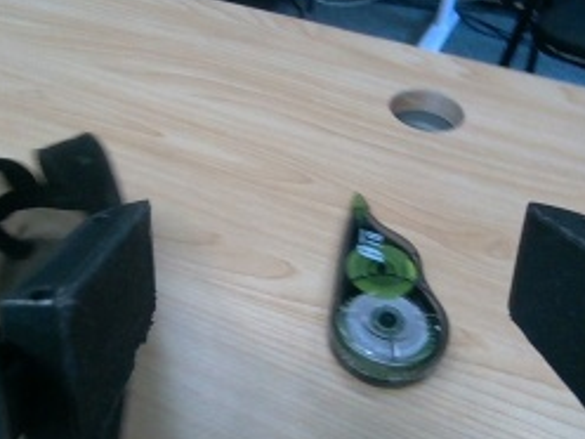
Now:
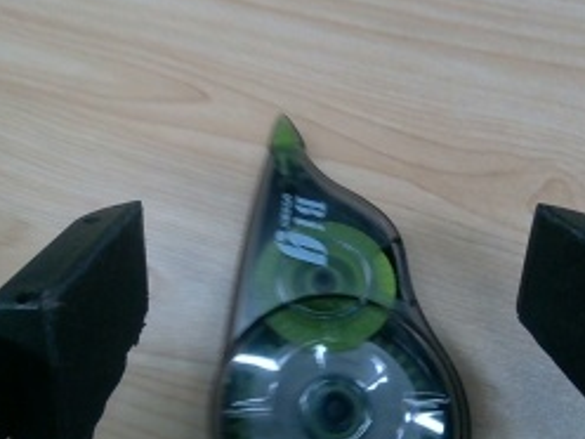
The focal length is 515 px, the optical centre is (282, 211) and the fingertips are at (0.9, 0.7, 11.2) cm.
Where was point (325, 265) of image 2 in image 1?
[382, 262]
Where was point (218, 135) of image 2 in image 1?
[318, 201]
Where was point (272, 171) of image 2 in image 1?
[352, 218]
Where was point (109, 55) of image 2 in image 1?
[254, 153]
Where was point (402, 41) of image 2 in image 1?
[420, 160]
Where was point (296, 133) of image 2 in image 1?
[364, 202]
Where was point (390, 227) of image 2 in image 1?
[414, 250]
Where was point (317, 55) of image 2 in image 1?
[372, 164]
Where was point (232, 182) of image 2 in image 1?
[327, 225]
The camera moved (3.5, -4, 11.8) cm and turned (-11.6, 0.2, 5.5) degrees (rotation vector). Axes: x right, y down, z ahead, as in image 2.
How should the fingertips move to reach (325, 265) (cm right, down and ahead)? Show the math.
In image 1: (382, 262)
Lens distortion: small
Without the rotation = (382, 262) rotated by (11.6, -0.2, -5.5) degrees = (380, 148)
Shift in y = 148 - 265 = -117 px
Pixels from centre = 148 - 211 = -63 px
Depth = (focal length * move down - pixels from centre * move ahead) / shift = (515 * (-4) - (-63) * 11.8) / (-117) = (-2060 - (-743.4)) / (-117) = -1316.6 / (-117) = 11.3 cm
Right of the camera = (x - centre x) * depth / focal length = (325 - 282) * 11.3 / 515 = 0.9 cm
Down from the camera = (y - centre y) * depth / focal length = (265 - 211) * 11.3 / 515 = 1.2 cm
Offset = (right, down, depth) - fingertips = (0.9, 1.2, 11.3) - (0.9, 0.7, 11.2) = (0.0, 0.5, 0.1) cm
If I closed now, would that point be between the fingertips? yes
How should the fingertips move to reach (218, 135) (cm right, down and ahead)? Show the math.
In image 1: (318, 201)
Lens distortion: small
Without the rotation = (318, 201) rotated by (11.6, -0.2, -5.5) degrees = (311, 92)
Shift in x = 311 - 218 = 93 px
Pixels from centre = 311 - 282 = 29 px
Depth = (focal length * move right - pixels from centre * move ahead) / shift = (515 * 3.5 - 29 * 11.8) / 93 = (1802.5 - 342.2) / 93 = 1460.3 / 93 = 15.7 cm
Right of the camera = (x - centre x) * depth / focal length = (218 - 282) * 15.7 / 515 = -2.0 cm
Down from the camera = (y - centre y) * depth / focal length = (135 - 211) * 15.7 / 515 = -2.3 cm
Offset = (right, down, depth) - fingertips = (-2.0, -2.3, 15.7) - (0.9, 0.7, 11.2) = (-2.9, -3.0, 4.5) cm
If I closed now, would that point be between the fingertips? no
